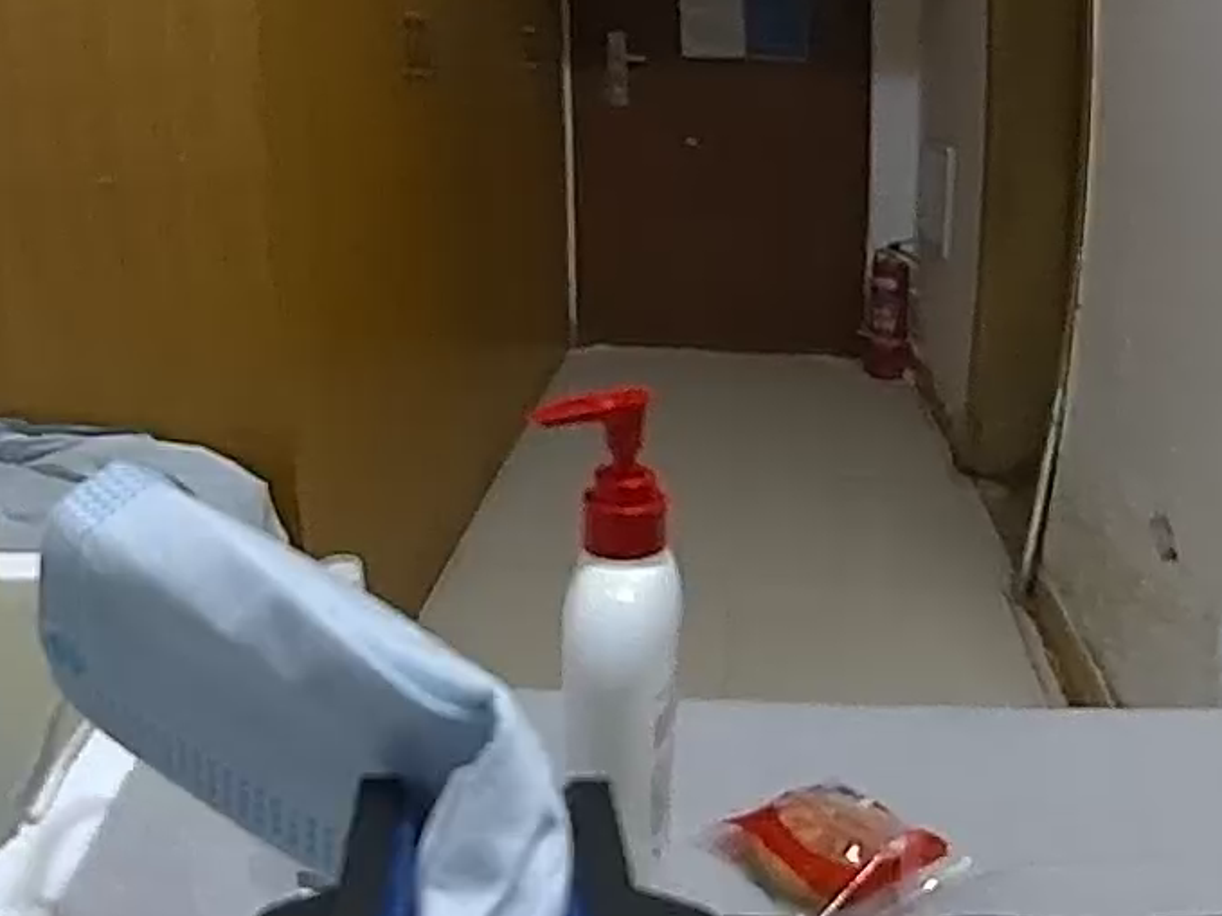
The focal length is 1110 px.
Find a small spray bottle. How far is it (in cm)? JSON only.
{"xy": [623, 596], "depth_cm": 34.8}
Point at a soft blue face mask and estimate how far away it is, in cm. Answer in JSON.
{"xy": [254, 679], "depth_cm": 12.6}
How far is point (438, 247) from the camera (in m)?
2.169
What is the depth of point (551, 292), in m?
3.526
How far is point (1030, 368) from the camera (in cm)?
255.8
